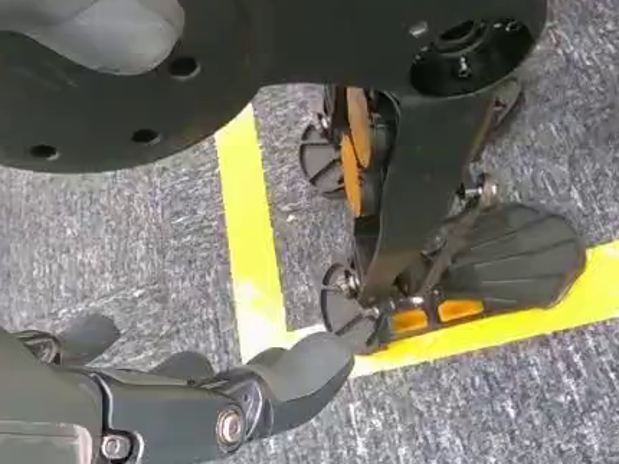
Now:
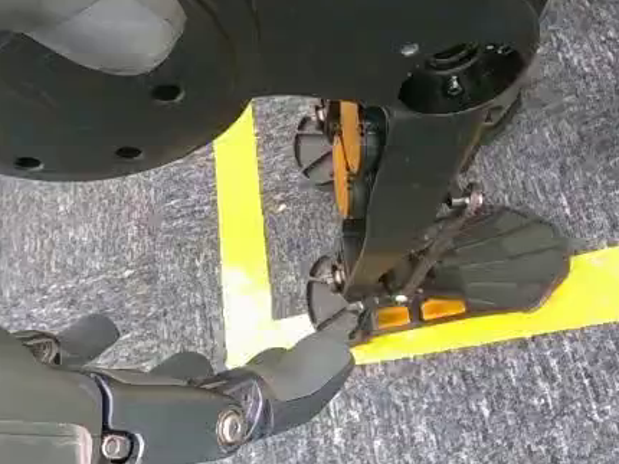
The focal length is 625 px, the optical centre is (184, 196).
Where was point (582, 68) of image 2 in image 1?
[583, 61]
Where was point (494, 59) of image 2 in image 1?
[502, 38]
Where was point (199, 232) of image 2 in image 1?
[208, 248]
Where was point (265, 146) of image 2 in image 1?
[270, 158]
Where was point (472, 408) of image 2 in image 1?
[497, 409]
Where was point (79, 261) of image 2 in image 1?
[89, 284]
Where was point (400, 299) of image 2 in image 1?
[416, 301]
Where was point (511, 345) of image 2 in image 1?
[532, 342]
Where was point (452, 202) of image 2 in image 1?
[465, 193]
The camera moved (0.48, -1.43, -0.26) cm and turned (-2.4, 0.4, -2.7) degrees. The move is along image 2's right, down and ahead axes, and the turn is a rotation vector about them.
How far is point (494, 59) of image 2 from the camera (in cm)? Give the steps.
Match in image 1: (502, 38)
Lens distortion: small
Without the rotation = (502, 38) rotated by (2.4, -0.4, 2.7) degrees = (508, 26)
Disparity in y = 26 − 59 = -33 px
Pixels from centre = 26 − 196 = -170 px
Depth = (focal length × move down − pixels from centre × move ahead) ÷ disparity = (625 × (-1.43) − (-170) × (-0.26)) ÷ (-33) = (-893.75 − 44.2) ÷ (-33) = -937.95 ÷ (-33) = 28.4 cm
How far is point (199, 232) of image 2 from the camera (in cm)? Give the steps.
Match in image 1: (208, 248)
Lens distortion: small
Without the rotation = (208, 248) rotated by (2.4, -0.4, 2.7) degrees = (202, 223)
Disparity in y = 223 − 232 = -9 px, too small to triangulate
Estimated depth ≈ 86.9 cm
